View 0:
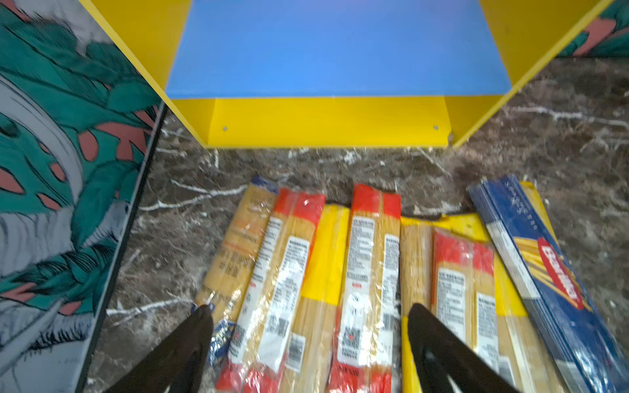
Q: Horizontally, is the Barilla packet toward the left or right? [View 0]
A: Right
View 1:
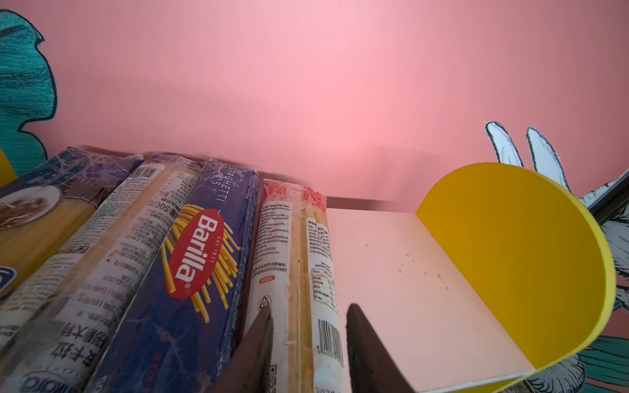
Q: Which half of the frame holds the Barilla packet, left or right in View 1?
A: Left
